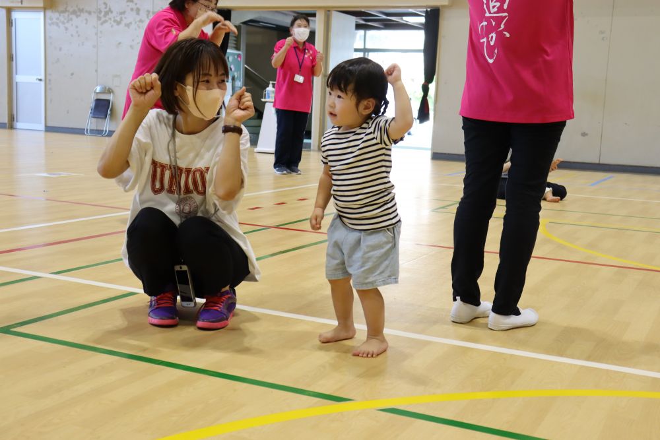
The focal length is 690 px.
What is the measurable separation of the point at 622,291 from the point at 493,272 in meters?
0.50

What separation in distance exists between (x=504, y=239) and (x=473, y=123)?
362 mm

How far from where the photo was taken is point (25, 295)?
219 cm

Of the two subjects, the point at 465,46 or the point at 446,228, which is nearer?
the point at 446,228

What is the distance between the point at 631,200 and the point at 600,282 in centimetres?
350

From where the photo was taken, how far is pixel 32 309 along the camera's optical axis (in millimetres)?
2049

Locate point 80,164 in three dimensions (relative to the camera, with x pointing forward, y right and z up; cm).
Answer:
(677, -243, 54)

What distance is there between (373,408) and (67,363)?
735mm

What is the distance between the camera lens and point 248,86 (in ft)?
47.1

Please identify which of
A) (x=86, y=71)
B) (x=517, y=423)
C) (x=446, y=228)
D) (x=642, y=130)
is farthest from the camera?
(x=86, y=71)

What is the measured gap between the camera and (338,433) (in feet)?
4.28

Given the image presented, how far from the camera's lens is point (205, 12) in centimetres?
298

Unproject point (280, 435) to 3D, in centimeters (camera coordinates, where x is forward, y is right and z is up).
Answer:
(129, -9, -40)

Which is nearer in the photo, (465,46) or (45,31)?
(465,46)

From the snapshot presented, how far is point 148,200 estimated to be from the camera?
2041mm

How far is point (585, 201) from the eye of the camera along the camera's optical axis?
557 centimetres

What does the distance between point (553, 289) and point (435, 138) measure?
780 centimetres

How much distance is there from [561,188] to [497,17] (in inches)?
148

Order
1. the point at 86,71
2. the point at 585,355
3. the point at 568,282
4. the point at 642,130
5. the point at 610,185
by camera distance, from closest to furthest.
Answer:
the point at 585,355 → the point at 568,282 → the point at 610,185 → the point at 642,130 → the point at 86,71

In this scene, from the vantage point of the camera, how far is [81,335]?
1851 millimetres

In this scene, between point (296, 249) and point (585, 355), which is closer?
point (585, 355)

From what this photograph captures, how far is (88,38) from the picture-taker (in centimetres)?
1218

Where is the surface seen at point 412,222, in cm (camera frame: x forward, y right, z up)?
(406, 48, -2)
